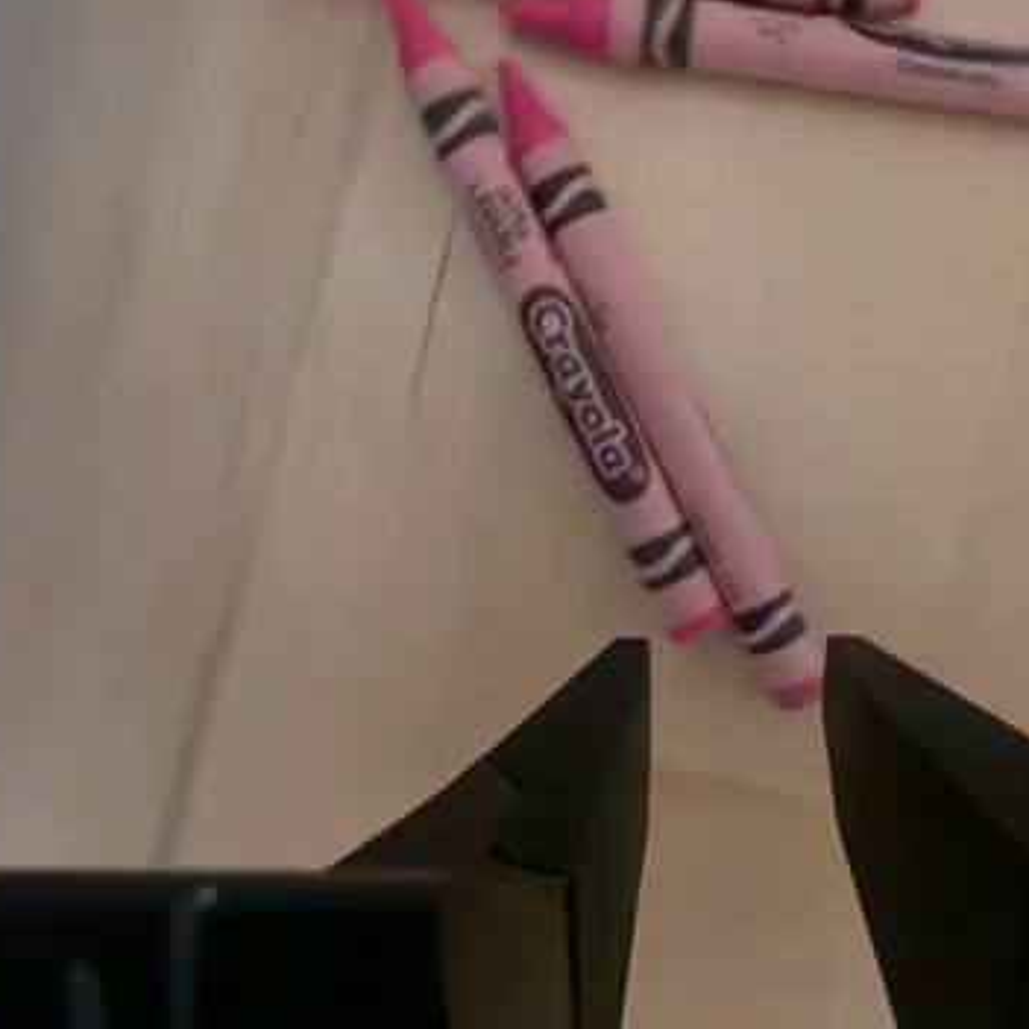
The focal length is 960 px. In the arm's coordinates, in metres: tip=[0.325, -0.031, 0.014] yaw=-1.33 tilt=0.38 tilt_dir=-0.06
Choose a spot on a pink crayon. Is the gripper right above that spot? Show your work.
Pink crayon: at (775, 634)
Spot straight below the gripper: (717, 646)
Offset right in the picture ≈ 0.008 m
Offset up in the picture ≈ 0.001 m
Picture right, in the arm's axes = (cos(yaw), sin(yaw)) = (cos(-1.33), sin(-1.33)) = (0.238, -0.971)
Picture up, in the arm's axes = (-sin(yaw), cos(yaw)) = (0.971, 0.238)
Move = offset right × picture right + offset up × picture up = 0.008 × (0.238, -0.971) + 0.001 × (0.971, 0.238) = (0.003, -0.008) m
Target = tip + move = (0.325, -0.031) + (0.003, -0.008) = (0.328, -0.039) m
Distance to move = √(0.003² + (-0.008)²) = 0.009 m
Lined up (within 0.02 m)? 0.009 < 0.02, so yes
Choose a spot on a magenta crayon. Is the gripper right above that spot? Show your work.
Magenta crayon: at (658, 30)
Spot straight below the gripper: (717, 646)
Offset right in the picture ≈ -0.008 m
Offset up in the picture ≈ 0.080 m
Picture right, in the arm's axes = (cos(yaw), sin(yaw)) = (cos(-1.33), sin(-1.33)) = (0.238, -0.971)
Picture up, in the arm's axes = (-sin(yaw), cos(yaw)) = (0.971, 0.238)
Move = offset right × picture right + offset up × picture up = -0.008 × (0.238, -0.971) + 0.080 × (0.971, 0.238) = (0.076, 0.027) m
Target = tip + move = (0.325, -0.031) + (0.076, 0.027) = (0.401, -0.004) m
Distance to move = √(0.076² + 0.027²) = 0.081 m
Lined up (within 0.02 m)? 0.081 ≥ 0.02, so no
